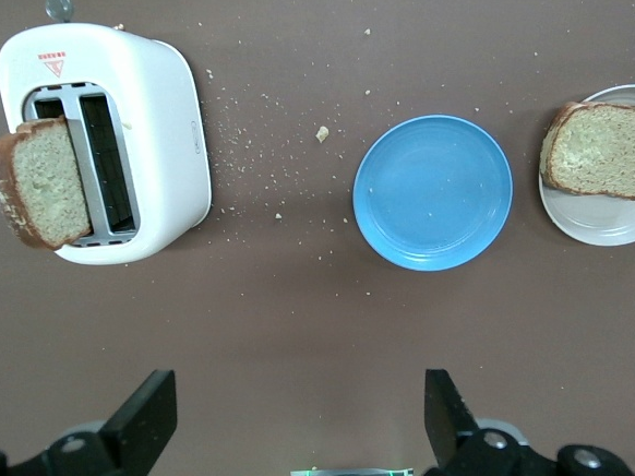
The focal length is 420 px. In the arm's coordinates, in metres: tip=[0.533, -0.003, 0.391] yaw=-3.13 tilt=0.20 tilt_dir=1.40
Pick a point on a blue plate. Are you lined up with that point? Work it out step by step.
Blue plate: pixel (432, 183)
Spot straight below the gripper: (332, 179)
Offset right in the picture ≈ 0.128 m
Offset up in the picture ≈ -0.005 m
Picture right, in the arm's axes = (cos(yaw), sin(yaw)) = (cos(-3.13), sin(-3.13)) = (-1.000, -0.012)
Picture up, in the arm's axes = (-sin(yaw), cos(yaw)) = (0.012, -1.000)
Move = offset right × picture right + offset up × picture up = 0.128 × (-1.000, -0.012) + (-0.005) × (0.012, -1.000) = (-0.128, 0.003) m
New position = tip + move = (0.533, -0.003) + (-0.128, 0.003) = (0.405, 0.000) m
Length of the move = √((-0.128)² + 0.003²) = 0.128 m
Lined up (within 0.02 m)? 0.128 ≥ 0.02, so no
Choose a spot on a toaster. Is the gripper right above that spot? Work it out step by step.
Toaster: pixel (122, 88)
Spot straight below the gripper: (332, 179)
Offset right in the picture ≈ -0.177 m
Offset up in the picture ≈ 0.115 m
Picture right, in the arm's axes = (cos(yaw), sin(yaw)) = (cos(-3.13), sin(-3.13)) = (-1.000, -0.012)
Picture up, in the arm's axes = (-sin(yaw), cos(yaw)) = (0.012, -1.000)
Move = offset right × picture right + offset up × picture up = -0.177 × (-1.000, -0.012) + 0.115 × (0.012, -1.000) = (0.178, -0.113) m
New position = tip + move = (0.533, -0.003) + (0.178, -0.113) = (0.711, -0.116) m
Length of the move = √(0.178² + (-0.113)²) = 0.211 m
Lined up (within 0.02 m)? 0.211 ≥ 0.02, so no
